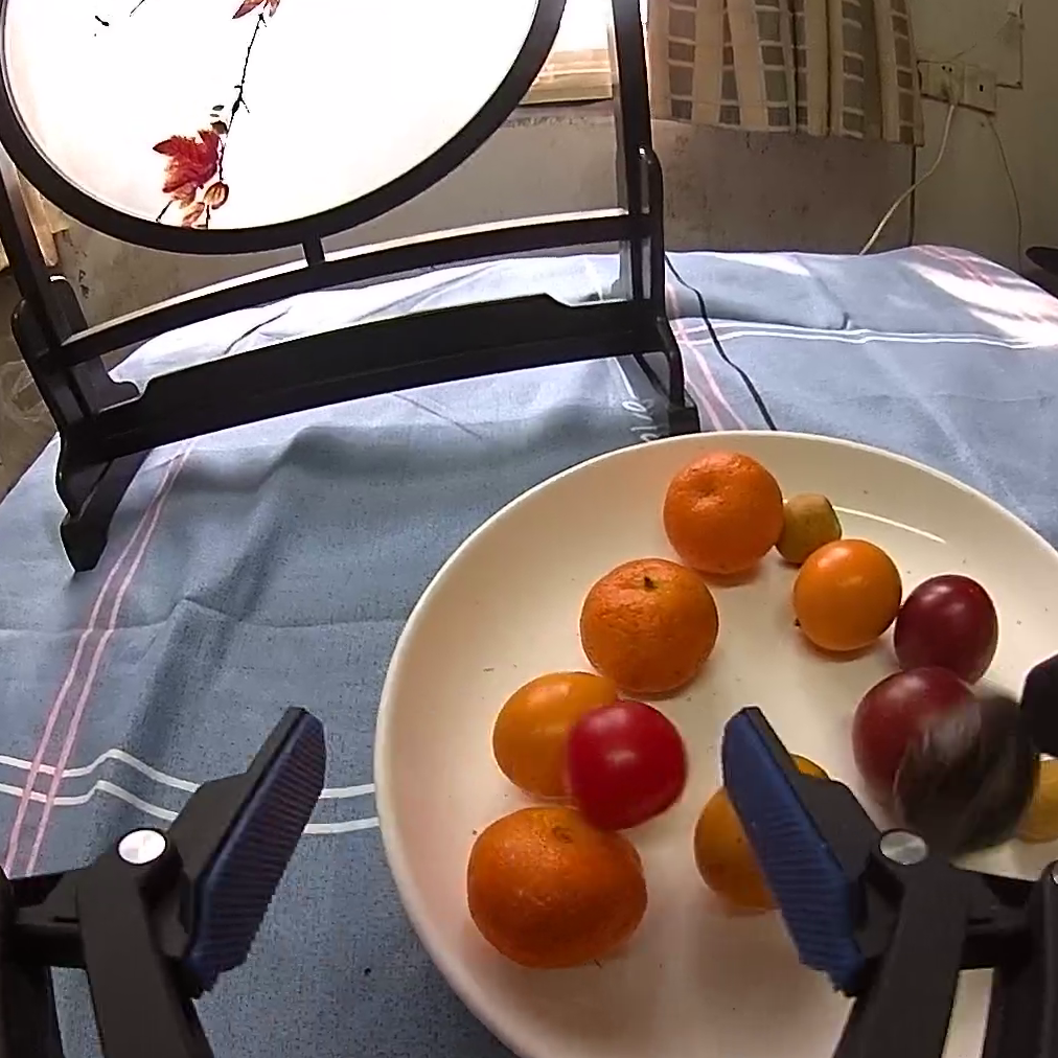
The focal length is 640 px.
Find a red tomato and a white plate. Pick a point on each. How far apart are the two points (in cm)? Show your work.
Red tomato: at (626, 760), depth ≈ 13.8 cm
White plate: at (702, 1034), depth ≈ 12.1 cm
Offset across the image ≈ 7.4 cm
Depth offset = 13.8 − 12.1 = 1.7 cm
Total distance = √(offset across the image² + depth offset²) = √(7.4² + 1.7²) = 7.6 cm
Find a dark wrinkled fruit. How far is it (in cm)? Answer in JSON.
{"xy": [969, 764], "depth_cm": 11.6}
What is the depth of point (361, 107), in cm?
24.6
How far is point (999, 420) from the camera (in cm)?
30.7
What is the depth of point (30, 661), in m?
0.244
